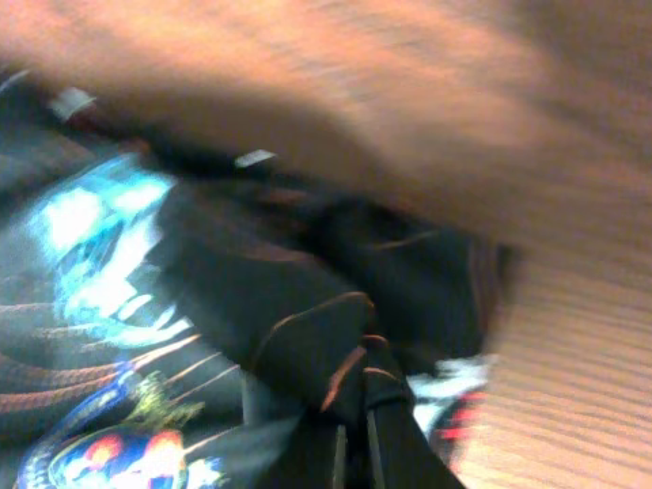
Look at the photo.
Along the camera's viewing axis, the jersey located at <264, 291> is 11.6 centimetres out.
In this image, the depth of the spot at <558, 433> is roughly 12.5 centimetres.
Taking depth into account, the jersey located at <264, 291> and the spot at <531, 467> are 9.5 centimetres apart.
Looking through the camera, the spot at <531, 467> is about 12.7 centimetres away.
